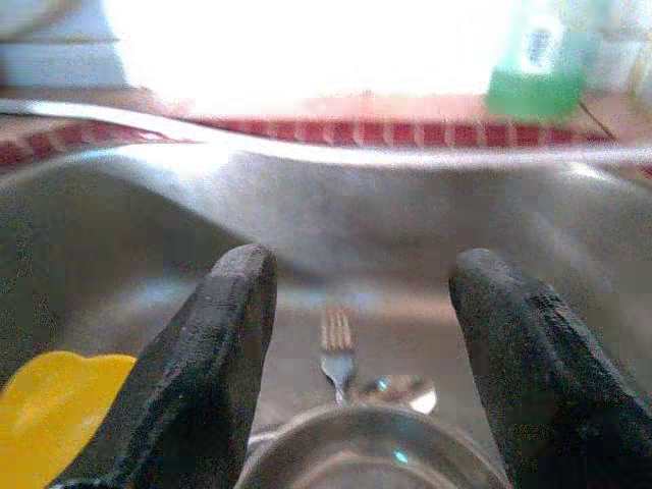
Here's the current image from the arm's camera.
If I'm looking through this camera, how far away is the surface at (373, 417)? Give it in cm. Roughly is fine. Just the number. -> 26
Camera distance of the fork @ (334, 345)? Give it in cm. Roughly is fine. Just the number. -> 31
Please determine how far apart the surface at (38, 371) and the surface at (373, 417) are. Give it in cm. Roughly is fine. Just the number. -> 20
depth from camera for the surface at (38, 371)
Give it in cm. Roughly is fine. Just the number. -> 24
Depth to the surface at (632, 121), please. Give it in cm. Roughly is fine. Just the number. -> 26
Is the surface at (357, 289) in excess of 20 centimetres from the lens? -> Yes.
